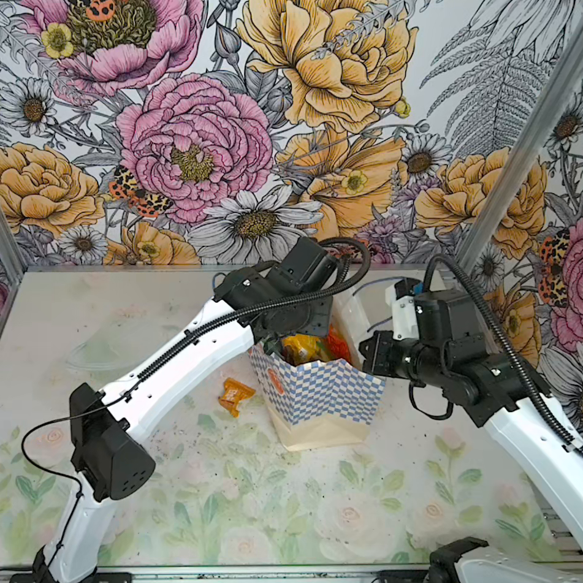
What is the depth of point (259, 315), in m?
0.526
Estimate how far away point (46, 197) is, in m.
1.093
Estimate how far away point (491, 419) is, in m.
0.507
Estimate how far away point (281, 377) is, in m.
0.763
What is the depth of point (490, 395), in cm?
49.8
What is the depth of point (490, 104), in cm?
94.6
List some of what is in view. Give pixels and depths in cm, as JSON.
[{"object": "blue checkered paper bag", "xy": [323, 404], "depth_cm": 83.1}, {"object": "small orange candy packet", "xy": [235, 392], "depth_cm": 97.9}, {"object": "red snack packet", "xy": [337, 346], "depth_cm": 91.8}]
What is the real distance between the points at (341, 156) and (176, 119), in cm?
37.0
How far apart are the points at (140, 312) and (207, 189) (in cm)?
33.7
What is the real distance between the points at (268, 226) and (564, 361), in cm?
68.7
